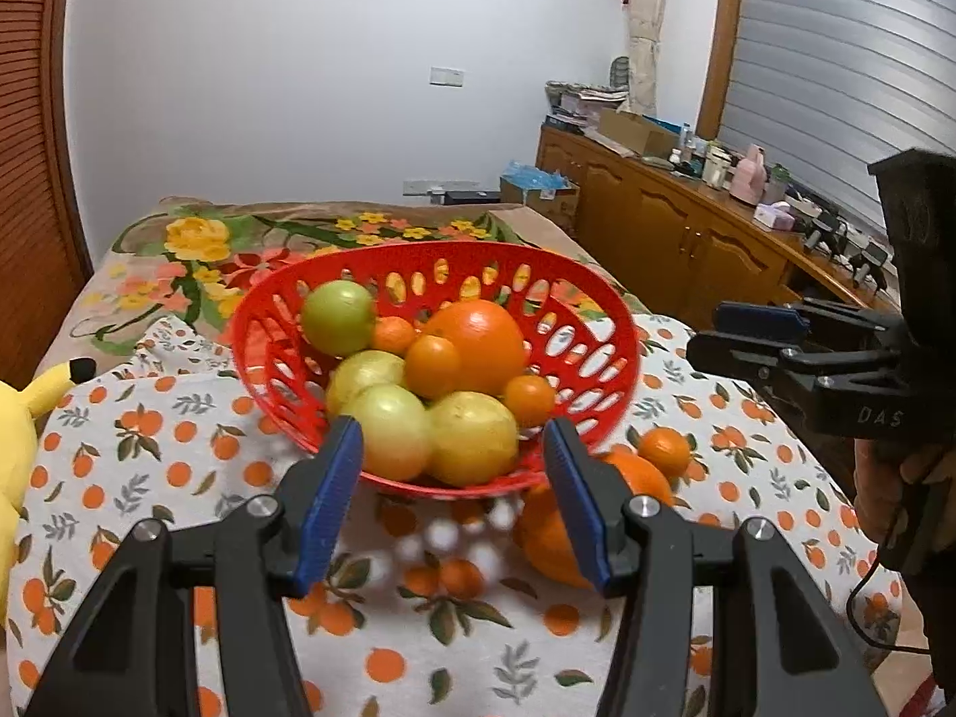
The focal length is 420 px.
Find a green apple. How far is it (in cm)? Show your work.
Position in the image: (338, 318)
Opposite edges: (330, 356), (346, 279)
Size in the image = √((346 - 330)² + (356 - 279)²) = 79 px
Physical size ≈ 5.1 cm
Distance = focal length · physical size / size in the image = 420 · 5.1 / 79 = 27.1 cm
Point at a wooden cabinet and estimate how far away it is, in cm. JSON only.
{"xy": [675, 235], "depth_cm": 141.0}
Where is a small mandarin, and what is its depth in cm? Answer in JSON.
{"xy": [663, 452], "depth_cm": 25.5}
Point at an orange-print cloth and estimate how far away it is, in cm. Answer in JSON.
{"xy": [392, 646], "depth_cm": 16.4}
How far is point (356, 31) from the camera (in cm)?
154.4
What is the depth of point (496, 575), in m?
0.206
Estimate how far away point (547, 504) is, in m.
0.188
